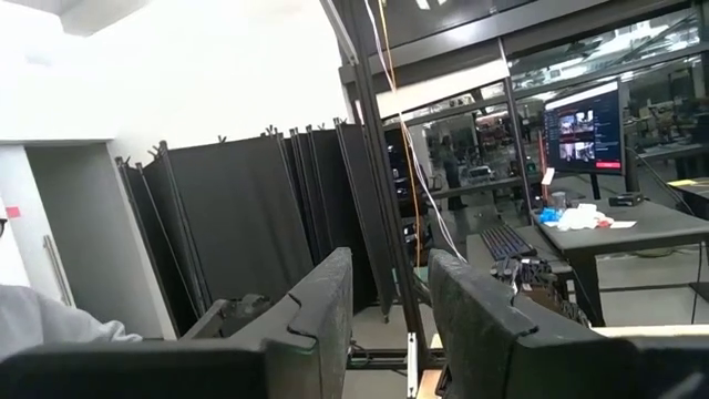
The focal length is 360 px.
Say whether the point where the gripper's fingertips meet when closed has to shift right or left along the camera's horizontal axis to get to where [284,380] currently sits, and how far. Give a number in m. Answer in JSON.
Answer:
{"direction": "left", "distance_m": 0.020}

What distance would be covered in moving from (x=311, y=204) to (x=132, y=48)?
209.6 centimetres

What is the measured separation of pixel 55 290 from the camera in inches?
109.86

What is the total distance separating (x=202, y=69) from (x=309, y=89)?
0.946 meters

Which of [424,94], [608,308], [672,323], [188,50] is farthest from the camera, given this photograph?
[424,94]

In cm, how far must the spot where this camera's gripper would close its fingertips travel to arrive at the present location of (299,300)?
4.4

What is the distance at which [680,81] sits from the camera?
303.9 cm

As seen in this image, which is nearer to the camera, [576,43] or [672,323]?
[672,323]

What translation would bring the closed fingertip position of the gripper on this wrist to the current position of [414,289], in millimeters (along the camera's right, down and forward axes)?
(126, 214, 813)

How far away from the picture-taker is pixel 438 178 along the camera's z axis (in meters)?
3.617

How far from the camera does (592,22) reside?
3.072m

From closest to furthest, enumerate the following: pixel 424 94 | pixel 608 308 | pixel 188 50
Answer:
pixel 608 308
pixel 188 50
pixel 424 94

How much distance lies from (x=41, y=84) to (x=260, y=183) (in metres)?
1.970

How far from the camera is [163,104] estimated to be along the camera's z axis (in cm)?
310.8

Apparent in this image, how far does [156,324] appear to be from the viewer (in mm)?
3378

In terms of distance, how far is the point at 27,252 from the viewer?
8.757ft

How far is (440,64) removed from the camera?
11.114ft

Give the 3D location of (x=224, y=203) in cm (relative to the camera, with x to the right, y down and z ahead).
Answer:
(-92.4, 2.9, 241.4)

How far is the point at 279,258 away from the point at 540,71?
2.835 m

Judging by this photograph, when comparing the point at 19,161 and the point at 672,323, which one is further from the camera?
the point at 19,161

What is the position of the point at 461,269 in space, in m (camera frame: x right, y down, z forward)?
(0.024, 0.017, 0.088)

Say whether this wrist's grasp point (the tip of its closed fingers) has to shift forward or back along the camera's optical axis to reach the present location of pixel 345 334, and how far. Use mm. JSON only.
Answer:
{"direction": "back", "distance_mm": 24}

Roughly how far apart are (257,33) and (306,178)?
1424mm

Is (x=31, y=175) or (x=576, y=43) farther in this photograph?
(x=576, y=43)

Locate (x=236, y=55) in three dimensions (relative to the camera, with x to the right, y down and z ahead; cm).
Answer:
(-108.1, -123.4, 308.7)

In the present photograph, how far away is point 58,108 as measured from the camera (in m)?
2.888

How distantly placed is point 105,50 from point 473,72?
330.6 cm
